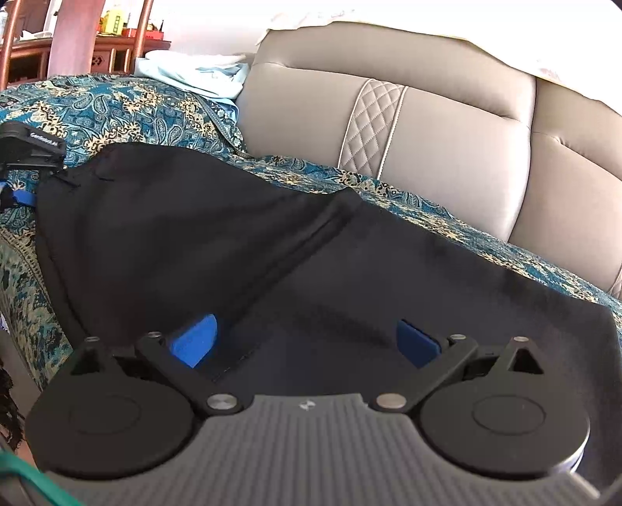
How far away does the light blue cloth near (194,74) sit from the point where this was shot?
A: 60.2 cm
B: 106.4 cm

A

Quick one: depth of the spot at pixel (345,304)?
A: 17.5 cm
B: 9.1 cm

A

how far away is the black pants near (241,241) from the camera in this shot
A: 45.2 cm
B: 21.4 cm
C: 14.7 cm
D: 31.1 cm

B

Tell me the distance from the camera to the spot at pixel (397,118).
A: 52.1 cm
B: 102.7 cm
C: 73.2 cm
D: 37.1 cm

A

What's the z-distance of the teal paisley cover near (128,113) from the camera?
A: 14.5 cm
B: 29.1 cm
C: 20.5 cm
D: 41.2 cm

D

What is the distance between the camera and the spot at pixel (258,331)?
A: 15.0 cm
B: 9.0 cm

A

From where the camera stands, is the spot at pixel (75,118) or the spot at pixel (539,137) closer?
A: the spot at pixel (539,137)
B: the spot at pixel (75,118)

B

